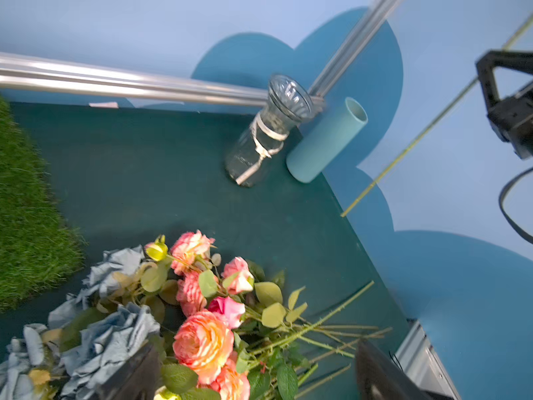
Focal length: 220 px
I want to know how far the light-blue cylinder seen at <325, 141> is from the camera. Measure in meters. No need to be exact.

About 0.54 m.

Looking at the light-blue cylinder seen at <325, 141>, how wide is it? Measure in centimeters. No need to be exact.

About 8 cm.

